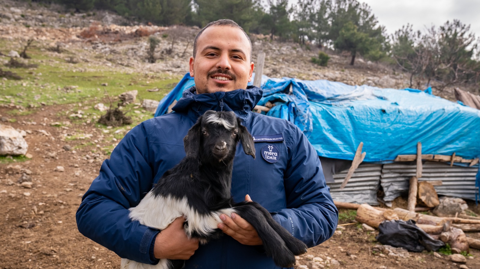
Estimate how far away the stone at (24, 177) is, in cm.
587.5
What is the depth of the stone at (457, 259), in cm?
501.2
